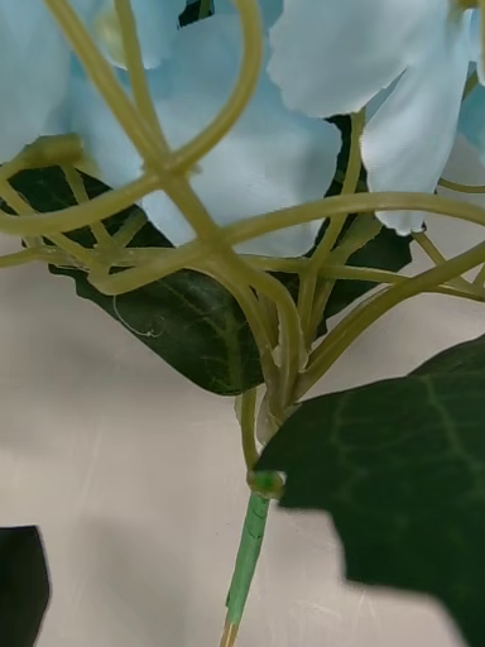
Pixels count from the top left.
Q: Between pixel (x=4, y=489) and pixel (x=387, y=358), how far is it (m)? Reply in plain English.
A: The real-world distance between pixel (x=387, y=358) and pixel (x=4, y=489) is approximately 0.104 m.
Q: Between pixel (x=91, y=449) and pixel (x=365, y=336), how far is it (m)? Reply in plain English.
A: The real-world distance between pixel (x=365, y=336) and pixel (x=91, y=449) is approximately 0.075 m.
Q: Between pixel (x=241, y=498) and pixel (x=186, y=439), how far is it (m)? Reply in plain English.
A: The real-world distance between pixel (x=186, y=439) and pixel (x=241, y=498) is approximately 0.022 m.
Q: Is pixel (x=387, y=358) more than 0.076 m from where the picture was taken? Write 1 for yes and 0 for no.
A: 1
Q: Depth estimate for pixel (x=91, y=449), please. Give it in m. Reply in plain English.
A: Pixel (x=91, y=449) sits 0.128 m from the camera.
